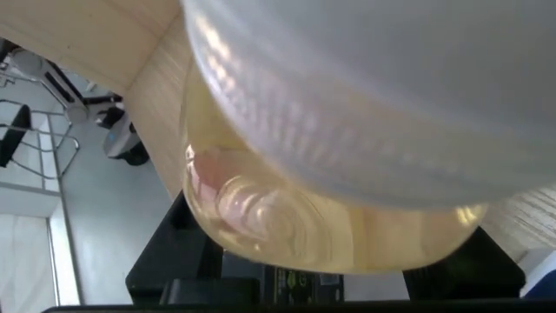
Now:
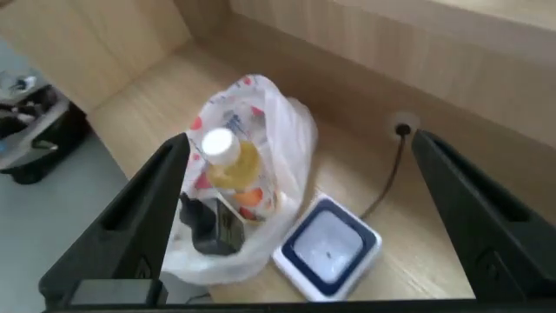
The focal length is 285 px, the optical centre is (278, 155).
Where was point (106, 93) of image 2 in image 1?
[134, 64]
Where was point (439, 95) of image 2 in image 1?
out of view
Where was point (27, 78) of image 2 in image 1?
hidden
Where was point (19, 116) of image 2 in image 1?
[117, 104]
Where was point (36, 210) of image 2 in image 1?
[149, 188]
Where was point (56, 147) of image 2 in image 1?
hidden
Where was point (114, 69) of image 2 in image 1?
[132, 29]
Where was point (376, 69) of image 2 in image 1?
out of view
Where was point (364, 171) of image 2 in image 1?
out of view
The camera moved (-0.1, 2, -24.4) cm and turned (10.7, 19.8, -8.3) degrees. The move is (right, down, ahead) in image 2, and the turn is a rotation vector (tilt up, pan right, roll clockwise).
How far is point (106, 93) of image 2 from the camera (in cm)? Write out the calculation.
Same point in image 1: (134, 64)
Lens distortion: small
Without the rotation = (134, 64) rotated by (-10.7, -19.8, 8.3) degrees = (8, 72)
Parallax in x = 8 - 106 = -98 px
Pixels from centre = 8 - 278 = -270 px
Depth = (focal length * move right - pixels from centre * move ahead) / parallax = (285 * (-0.1) - (-270) * (-24.4)) / (-98) = (-28.5 - 6588) / (-98) = -6616.5 / (-98) = 67.5 cm
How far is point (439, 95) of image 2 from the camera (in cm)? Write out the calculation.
Same point in image 1: out of view, so can't triangulate
Depth ≈ 47.0 cm
